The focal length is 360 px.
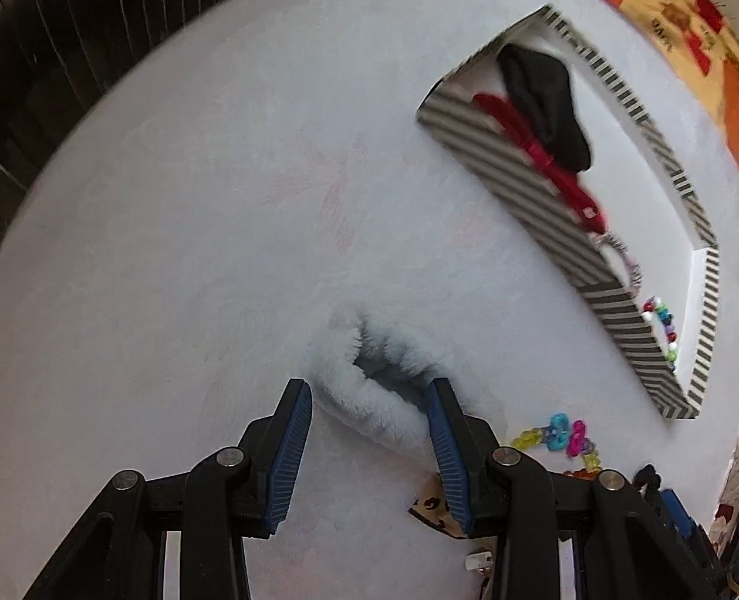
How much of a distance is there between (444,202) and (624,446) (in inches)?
9.02

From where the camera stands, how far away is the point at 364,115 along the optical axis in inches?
6.78

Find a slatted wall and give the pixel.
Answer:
(18,49)

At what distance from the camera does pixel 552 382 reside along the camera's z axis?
0.189 meters

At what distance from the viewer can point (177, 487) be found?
0.069 m

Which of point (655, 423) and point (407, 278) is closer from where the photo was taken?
point (407, 278)

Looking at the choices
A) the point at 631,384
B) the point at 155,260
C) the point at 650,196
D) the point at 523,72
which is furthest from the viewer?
the point at 650,196

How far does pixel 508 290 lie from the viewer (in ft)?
0.610

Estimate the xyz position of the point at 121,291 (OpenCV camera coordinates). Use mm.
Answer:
(-103, -3, 125)

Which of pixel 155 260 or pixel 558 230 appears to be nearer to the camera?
pixel 155 260

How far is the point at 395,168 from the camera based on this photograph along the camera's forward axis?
17.3 centimetres

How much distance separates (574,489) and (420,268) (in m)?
0.122

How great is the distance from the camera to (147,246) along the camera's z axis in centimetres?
13.0

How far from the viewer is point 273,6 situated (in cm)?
16.4

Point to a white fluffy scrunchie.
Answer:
[370, 378]

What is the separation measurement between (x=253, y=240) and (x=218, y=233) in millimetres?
16

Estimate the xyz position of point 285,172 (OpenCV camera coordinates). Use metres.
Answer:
(-0.038, -0.058, 0.155)

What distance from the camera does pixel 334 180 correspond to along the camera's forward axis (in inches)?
6.37

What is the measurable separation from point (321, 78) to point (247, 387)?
0.524 ft
